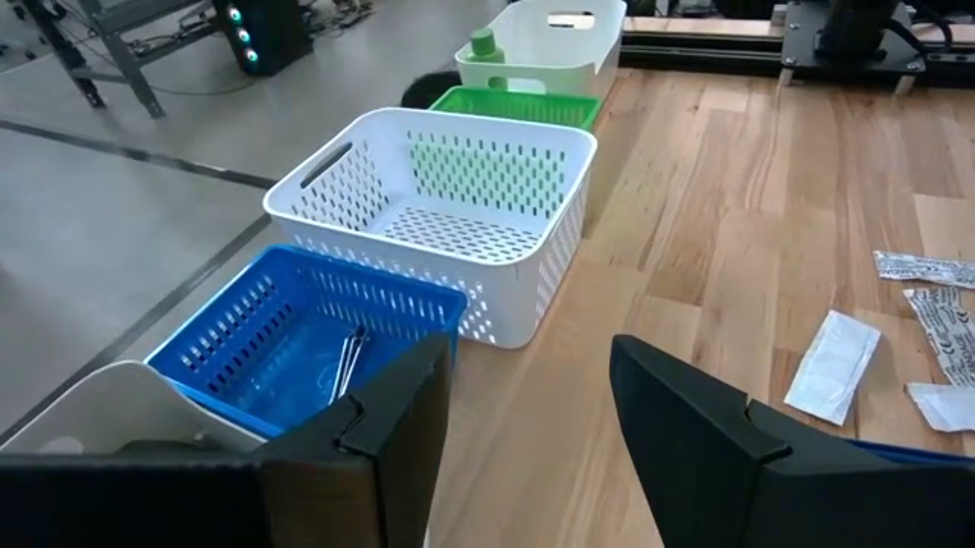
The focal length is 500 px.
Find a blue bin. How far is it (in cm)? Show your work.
Location: (249, 358)
Endpoints: (268, 250), (331, 382)
Size in pixels = √((331 − 268)² + (382 − 250)²) = 146 px
Physical size ≈ 9.8 cm
Distance = focal length × physical size ÷ size in pixels = 500 × 9.8 ÷ 146 = 33.6 cm
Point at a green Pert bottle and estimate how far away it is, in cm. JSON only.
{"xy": [485, 52], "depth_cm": 47.4}
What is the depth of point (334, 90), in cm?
287.6
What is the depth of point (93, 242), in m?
2.012
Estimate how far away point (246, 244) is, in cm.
188.9
